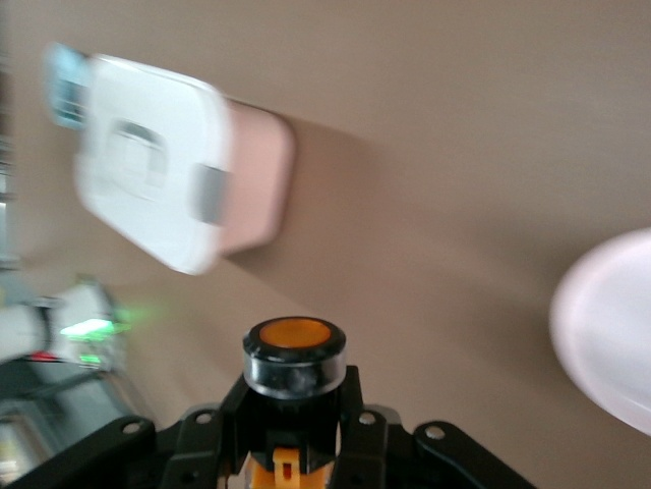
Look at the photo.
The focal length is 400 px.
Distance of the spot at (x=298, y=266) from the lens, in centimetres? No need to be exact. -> 58
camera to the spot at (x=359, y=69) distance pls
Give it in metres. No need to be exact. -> 0.48
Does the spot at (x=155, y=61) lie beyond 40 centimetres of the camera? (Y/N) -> Y
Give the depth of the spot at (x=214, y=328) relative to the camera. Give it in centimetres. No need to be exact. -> 72
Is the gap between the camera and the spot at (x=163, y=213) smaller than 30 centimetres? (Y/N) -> N
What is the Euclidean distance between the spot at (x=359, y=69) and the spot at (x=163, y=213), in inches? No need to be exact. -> 12
